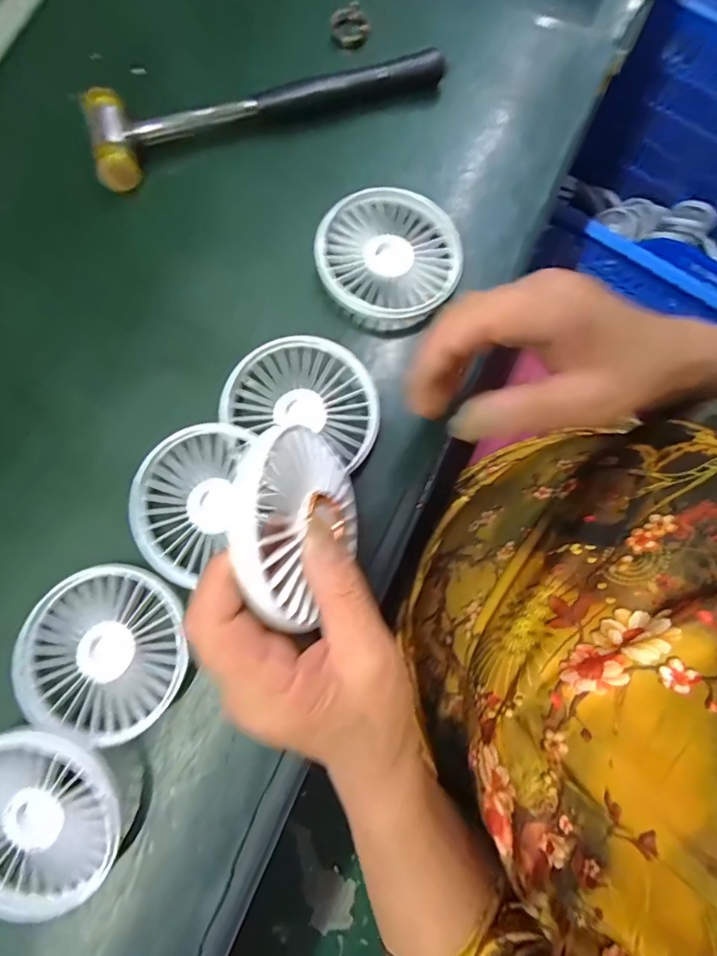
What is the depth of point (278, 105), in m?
0.30
